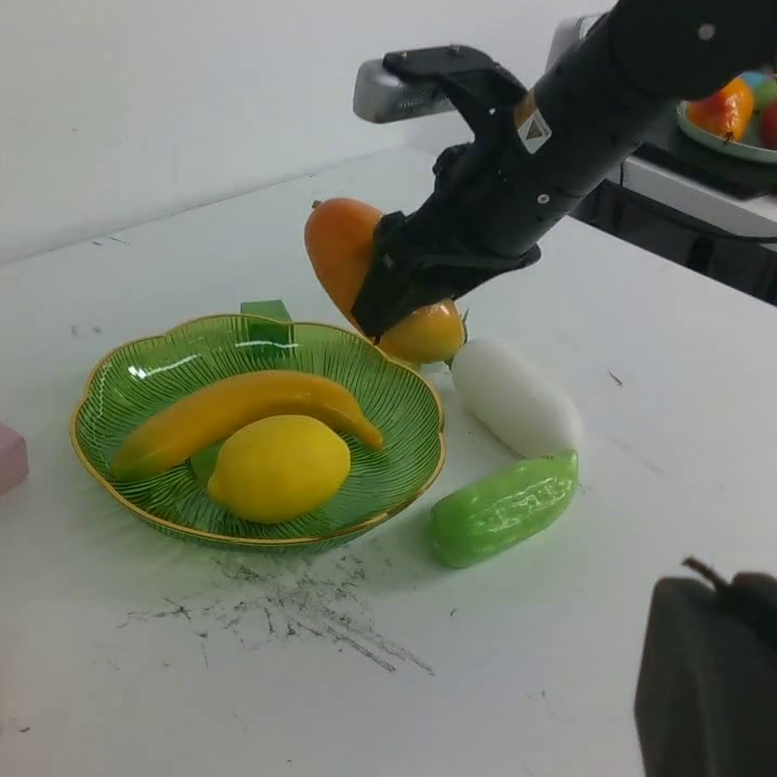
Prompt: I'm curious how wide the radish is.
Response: 2.2 inches

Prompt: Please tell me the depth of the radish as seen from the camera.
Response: 27.1 inches

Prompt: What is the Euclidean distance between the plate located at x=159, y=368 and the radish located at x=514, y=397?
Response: 10.2 inches

